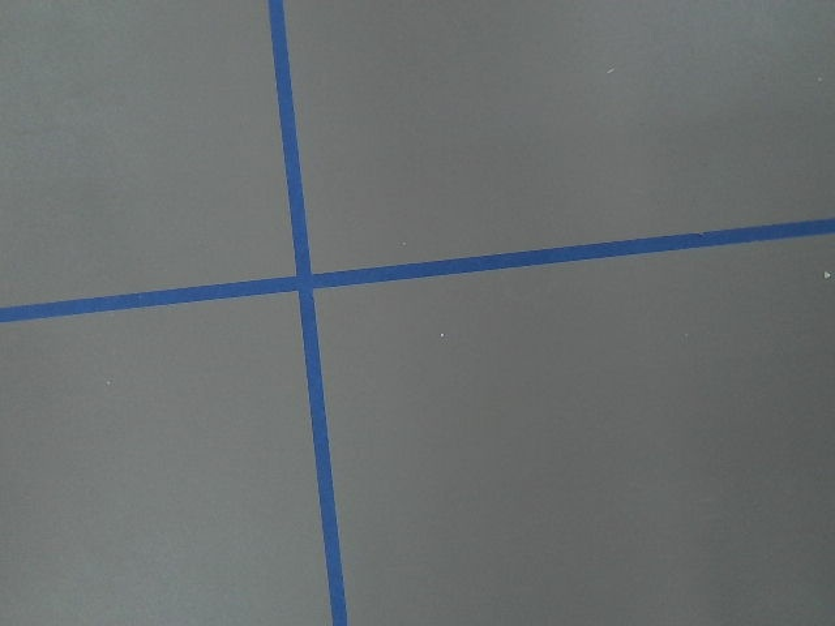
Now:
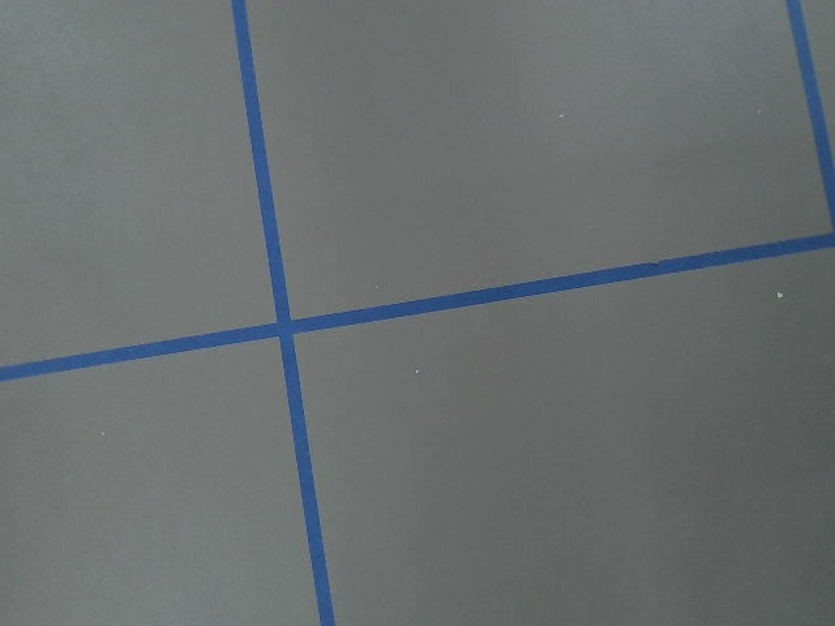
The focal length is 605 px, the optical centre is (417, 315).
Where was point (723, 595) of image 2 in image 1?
[744, 580]
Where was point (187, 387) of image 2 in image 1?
[199, 339]
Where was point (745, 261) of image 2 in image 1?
[793, 237]
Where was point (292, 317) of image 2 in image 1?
[313, 271]
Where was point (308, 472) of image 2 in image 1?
[323, 434]
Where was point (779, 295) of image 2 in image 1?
[826, 275]
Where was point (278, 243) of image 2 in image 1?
[301, 191]
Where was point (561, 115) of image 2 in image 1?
[610, 70]
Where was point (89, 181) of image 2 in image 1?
[101, 114]
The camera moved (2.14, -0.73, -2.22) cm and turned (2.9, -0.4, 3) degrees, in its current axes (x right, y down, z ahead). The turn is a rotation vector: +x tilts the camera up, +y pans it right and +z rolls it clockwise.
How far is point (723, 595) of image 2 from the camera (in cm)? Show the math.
Same point in image 1: (744, 580)
Lens distortion: small
With the camera's turn undone = (744, 580) rotated by (-2.9, 0.4, -3) degrees = (772, 600)
Disparity in x = 772 - 723 = 49 px
Pixels from centre = 772 - 417 = 355 px
Depth = (focal length * move right - pixels from centre * move ahead) / disparity = (605 * 2.14 - 355 * (-2.22)) / 49 = (1294.7 - (-788.1)) / 49 = 2082.8 / 49 = 42.5 cm
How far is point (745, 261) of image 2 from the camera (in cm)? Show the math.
Same point in image 1: (793, 237)
Lens distortion: small
With the camera's turn undone = (793, 237) rotated by (-2.9, 0.4, -3) degrees = (793, 248)
Disparity in x = 793 - 745 = 48 px
Pixels from centre = 793 - 417 = 376 px
Depth = (focal length * move right - pixels from centre * move ahead) / disparity = (605 * 2.14 - 376 * (-2.22)) / 48 = (1294.7 - (-834.72)) / 48 = 2129.42 / 48 = 44.4 cm
